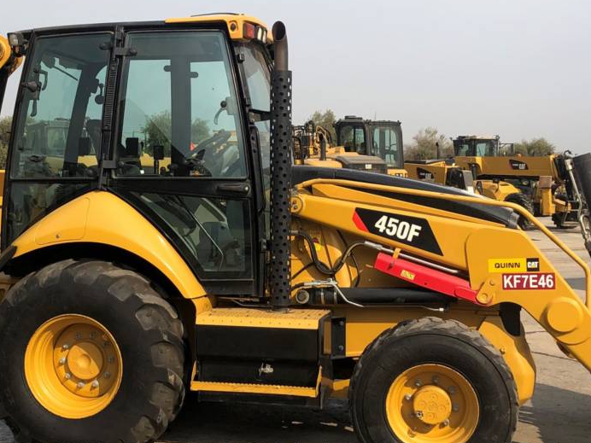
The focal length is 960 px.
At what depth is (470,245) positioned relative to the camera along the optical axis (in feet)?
18.5

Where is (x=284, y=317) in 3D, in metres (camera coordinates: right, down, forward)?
(-0.06, 0.56, 5.55)

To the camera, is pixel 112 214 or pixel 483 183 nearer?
pixel 112 214

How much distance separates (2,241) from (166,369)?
1.49 meters

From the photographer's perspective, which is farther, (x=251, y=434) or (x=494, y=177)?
(x=494, y=177)

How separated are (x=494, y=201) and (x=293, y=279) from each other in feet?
4.28

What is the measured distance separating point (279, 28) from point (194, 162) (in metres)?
0.94

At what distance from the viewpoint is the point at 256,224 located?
5.71 meters

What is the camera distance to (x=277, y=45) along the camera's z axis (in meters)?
5.70

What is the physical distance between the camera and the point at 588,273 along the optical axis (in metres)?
6.07

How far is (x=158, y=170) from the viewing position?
5738 millimetres

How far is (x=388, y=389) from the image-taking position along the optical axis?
5338mm

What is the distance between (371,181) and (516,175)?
25.1m

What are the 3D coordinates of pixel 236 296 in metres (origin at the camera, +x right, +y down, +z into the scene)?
(-0.36, 0.46, 5.82)

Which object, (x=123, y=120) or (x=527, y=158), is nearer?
(x=123, y=120)

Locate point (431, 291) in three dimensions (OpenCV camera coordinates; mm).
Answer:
(801, 416, 5778)

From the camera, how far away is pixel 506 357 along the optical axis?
5.73 metres

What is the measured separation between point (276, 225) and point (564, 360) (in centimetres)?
450

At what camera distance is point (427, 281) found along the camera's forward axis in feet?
18.7

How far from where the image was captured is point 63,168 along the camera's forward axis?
5880 mm

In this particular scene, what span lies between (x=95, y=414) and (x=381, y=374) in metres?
1.70
